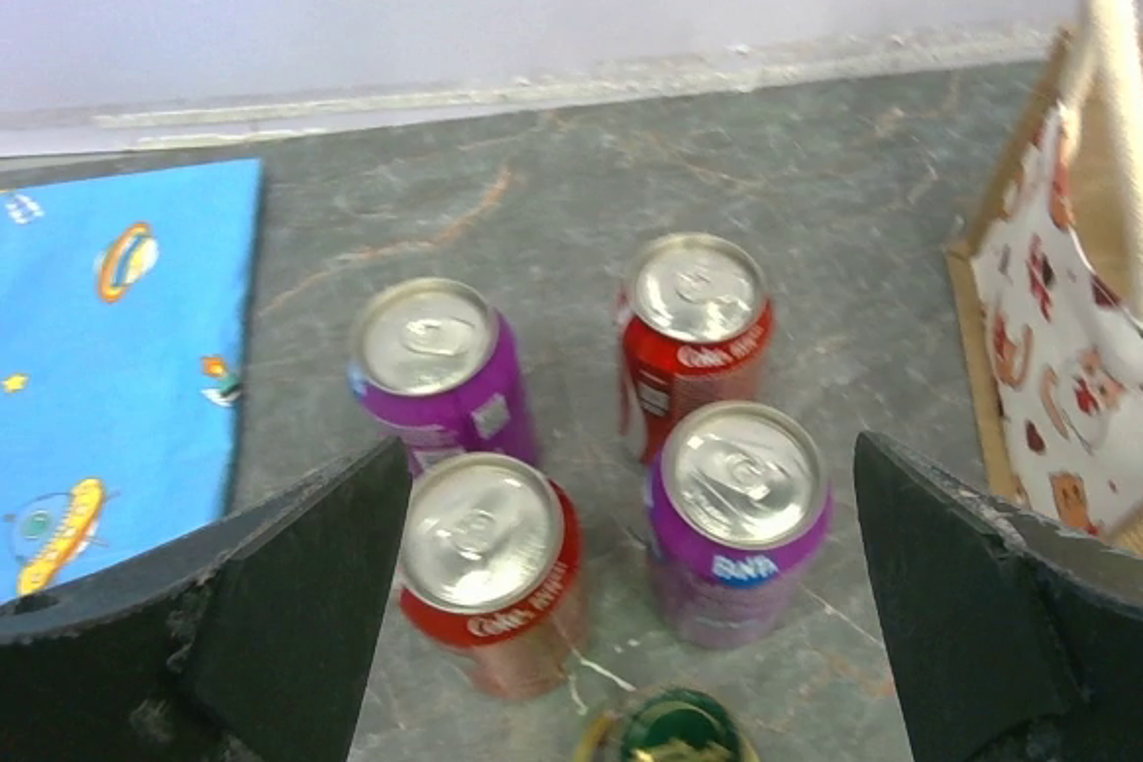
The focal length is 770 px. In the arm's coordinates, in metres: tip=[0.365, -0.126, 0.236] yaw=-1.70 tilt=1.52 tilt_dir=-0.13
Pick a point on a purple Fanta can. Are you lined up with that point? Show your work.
Purple Fanta can: at (739, 499)
Spot straight below the gripper: (625, 705)
Offset right in the image ~ 0.037 m
Offset up in the image ~ 0.039 m
Image right, in the arm's axes = (cos(yaw), sin(yaw)) = (cos(-1.70), sin(-1.70)) = (-0.129, -0.992)
Image up, in the arm's axes = (-sin(yaw), cos(yaw)) = (0.992, -0.129)
Move = offset right * image right + offset up * image up = 0.037 * (-0.129, -0.992) + 0.039 * (0.992, -0.129) = (0.034, -0.042) m
Goal = tip + move = (0.365, -0.126) + (0.034, -0.042) = (0.399, -0.168) m
Distance to move = sqrt(0.034**2 + (-0.042)**2) = 0.054 m
Lined up (within 0.02 m)? 0.054 >= 0.02, so no
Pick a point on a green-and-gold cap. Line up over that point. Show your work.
Green-and-gold cap: at (678, 747)
Spot straight below the gripper: (625, 705)
Offset right in the image ~ 0.010 m
Offset up in the image ~ -0.047 m
Image right, in the arm's axes = (cos(yaw), sin(yaw)) = (cos(-1.70), sin(-1.70)) = (-0.129, -0.992)
Image up, in the arm's axes = (-sin(yaw), cos(yaw)) = (0.992, -0.129)
Move = offset right * image right + offset up * image up = 0.010 * (-0.129, -0.992) + (-0.047) * (0.992, -0.129) = (-0.048, -0.004) m
Goal = tip + move = (0.365, -0.126) + (-0.048, -0.004) = (0.317, -0.130) m
Distance to move = sqrt((-0.048)**2 + (-0.004)**2) = 0.048 m
Lined up before moving (within 0.02 m)? 0.048 >= 0.02, so no
